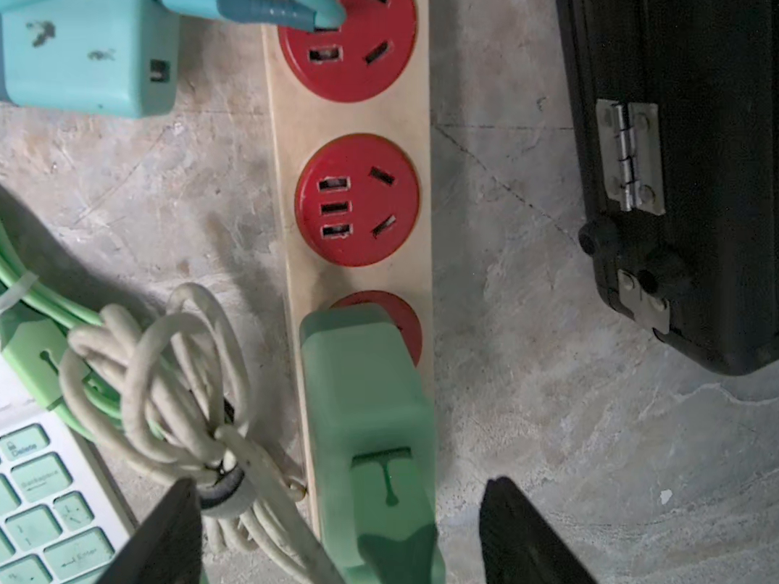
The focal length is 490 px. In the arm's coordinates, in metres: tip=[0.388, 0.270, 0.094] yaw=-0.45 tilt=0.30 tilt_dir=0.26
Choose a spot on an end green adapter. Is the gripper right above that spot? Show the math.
End green adapter: at (373, 439)
Spot straight below the gripper: (333, 509)
Gap right in the image ≈ 0.010 m
Gap up in the image ≈ 0.009 m
Image right, in the arm's axes = (cos(yaw), sin(yaw)) = (cos(-0.45), sin(-0.45)) = (0.900, -0.435)
Image up, in the arm's axes = (-sin(yaw), cos(yaw)) = (0.435, 0.900)
Move = gap right * image right + gap up * image up = 0.010 * (0.900, -0.435) + 0.009 * (0.435, 0.900) = (0.013, 0.004) m
New position = tip + move = (0.388, 0.270) + (0.013, 0.004) = (0.401, 0.274) m
Length of the move = sqrt(0.013^2 + 0.004^2) = 0.014 m
Lined up (within 0.02 m)? 0.014 < 0.02, so yes
